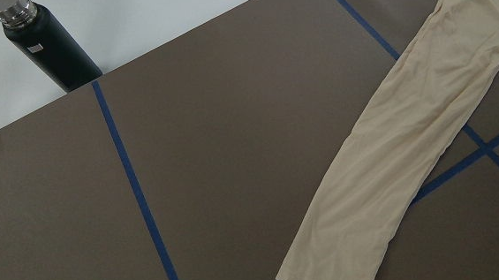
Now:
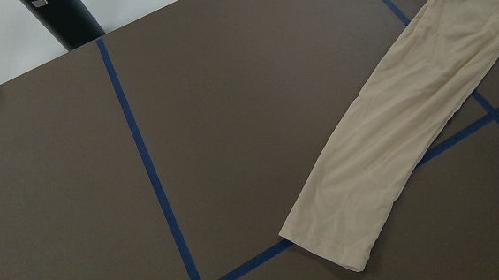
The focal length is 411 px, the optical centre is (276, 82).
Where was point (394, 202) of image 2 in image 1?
[389, 243]
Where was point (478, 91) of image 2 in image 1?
[469, 125]
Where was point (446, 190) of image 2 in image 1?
[441, 228]
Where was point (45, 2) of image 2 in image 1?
[41, 47]
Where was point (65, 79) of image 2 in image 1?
[62, 122]
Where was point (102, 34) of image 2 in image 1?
[98, 74]
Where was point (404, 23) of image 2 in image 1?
[394, 58]
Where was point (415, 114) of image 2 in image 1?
[407, 150]
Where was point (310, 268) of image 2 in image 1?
out of view
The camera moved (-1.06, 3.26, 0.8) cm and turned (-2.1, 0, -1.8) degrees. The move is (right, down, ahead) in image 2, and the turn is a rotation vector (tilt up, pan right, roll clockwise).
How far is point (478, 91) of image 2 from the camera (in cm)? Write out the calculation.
In image 1: (469, 125)
Lens distortion: small
Corrected for the turn = (469, 125) rotated by (2.1, 0, 1.8) degrees = (467, 116)
Shift in y = 116 − 91 = 25 px
Pixels from centre = 116 − 82 = 34 px
Depth = (focal length × move down − pixels from centre × move ahead) ÷ shift = (411 × 3.26 − 34 × 0.8) ÷ 25 = (1339.86 − 27.2) ÷ 25 = 1312.66 ÷ 25 = 52.5 cm
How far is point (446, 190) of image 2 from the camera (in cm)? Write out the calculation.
In image 1: (441, 228)
Lens distortion: small
Corrected for the turn = (441, 228) rotated by (2.1, 0, 1.8) degrees = (435, 216)
Shift in y = 216 − 190 = 26 px
Pixels from centre = 216 − 82 = 134 px
Depth = (focal length × move down − pixels from centre × move ahead) ÷ shift = (411 × 3.26 − 134 × 0.8) ÷ 26 = (1339.86 − 107.2) ÷ 26 = 1232.66 ÷ 26 = 47.4 cm
